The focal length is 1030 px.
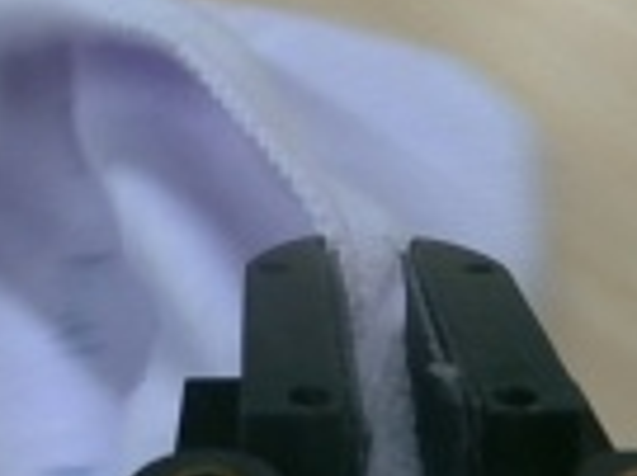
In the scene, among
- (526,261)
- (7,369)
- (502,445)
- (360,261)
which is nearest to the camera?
(502,445)

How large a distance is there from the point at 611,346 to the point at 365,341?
0.126 metres

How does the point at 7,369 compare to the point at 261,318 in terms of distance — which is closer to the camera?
the point at 261,318

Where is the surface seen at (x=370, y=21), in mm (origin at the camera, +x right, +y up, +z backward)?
(14, 61, -293)

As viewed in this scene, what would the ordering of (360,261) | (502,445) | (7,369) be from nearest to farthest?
(502,445) → (360,261) → (7,369)

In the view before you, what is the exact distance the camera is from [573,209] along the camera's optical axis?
0.798 feet

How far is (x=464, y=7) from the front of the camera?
294 millimetres

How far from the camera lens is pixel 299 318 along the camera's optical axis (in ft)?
0.303

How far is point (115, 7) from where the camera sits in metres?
0.172

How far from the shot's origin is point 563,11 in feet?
0.951

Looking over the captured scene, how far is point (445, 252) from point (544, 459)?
3.8 cm

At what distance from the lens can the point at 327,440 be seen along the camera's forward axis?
3.08 inches

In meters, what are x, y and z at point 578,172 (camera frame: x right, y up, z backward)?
(0.062, 0.016, -0.251)

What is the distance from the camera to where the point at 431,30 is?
0.288 metres

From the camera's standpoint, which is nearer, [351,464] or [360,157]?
[351,464]

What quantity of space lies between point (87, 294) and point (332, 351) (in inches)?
4.59

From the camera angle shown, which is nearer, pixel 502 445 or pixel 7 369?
pixel 502 445

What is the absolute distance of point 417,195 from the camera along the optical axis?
226 millimetres

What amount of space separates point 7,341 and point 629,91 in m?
0.168

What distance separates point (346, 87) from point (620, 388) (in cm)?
9.2

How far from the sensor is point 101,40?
0.178 metres

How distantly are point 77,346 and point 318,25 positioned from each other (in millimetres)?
112

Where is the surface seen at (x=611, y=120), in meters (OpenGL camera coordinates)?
(0.073, 0.029, -0.261)
